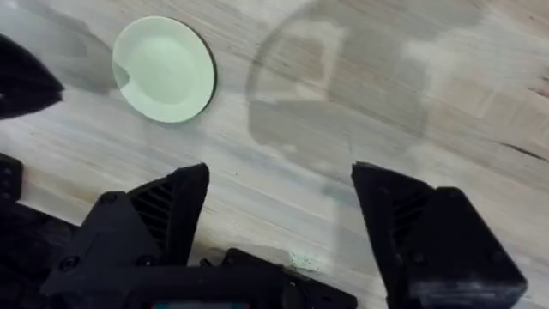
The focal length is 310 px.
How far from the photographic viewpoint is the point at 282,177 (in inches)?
15.33

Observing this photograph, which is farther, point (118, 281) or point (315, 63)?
point (315, 63)

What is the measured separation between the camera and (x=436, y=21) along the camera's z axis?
1.009 ft

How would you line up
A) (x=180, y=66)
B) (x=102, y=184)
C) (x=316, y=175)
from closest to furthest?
(x=180, y=66)
(x=316, y=175)
(x=102, y=184)

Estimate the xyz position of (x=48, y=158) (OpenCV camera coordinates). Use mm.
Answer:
(-302, 11, 411)

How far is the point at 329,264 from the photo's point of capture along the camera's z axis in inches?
17.07

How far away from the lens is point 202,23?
0.33 metres

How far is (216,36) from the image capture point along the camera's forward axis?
33.3 centimetres

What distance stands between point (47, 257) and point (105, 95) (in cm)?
163.6

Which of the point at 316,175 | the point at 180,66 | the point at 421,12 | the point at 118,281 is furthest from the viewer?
the point at 316,175

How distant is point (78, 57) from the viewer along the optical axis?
35.6cm

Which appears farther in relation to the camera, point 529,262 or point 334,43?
point 529,262

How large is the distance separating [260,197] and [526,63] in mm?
323

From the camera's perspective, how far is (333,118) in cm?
35.5

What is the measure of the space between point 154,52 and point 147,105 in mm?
61

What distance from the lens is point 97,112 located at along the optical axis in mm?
379

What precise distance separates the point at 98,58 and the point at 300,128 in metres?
0.24

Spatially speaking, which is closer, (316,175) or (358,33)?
(358,33)

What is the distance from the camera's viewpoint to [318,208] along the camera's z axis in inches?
15.79

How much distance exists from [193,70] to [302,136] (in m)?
0.14

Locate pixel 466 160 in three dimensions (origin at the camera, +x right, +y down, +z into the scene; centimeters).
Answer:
(21.5, 1.3, 35.9)

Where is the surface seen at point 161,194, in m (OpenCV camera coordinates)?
(-0.057, 0.022, 0.154)

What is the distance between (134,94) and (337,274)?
35.3 cm
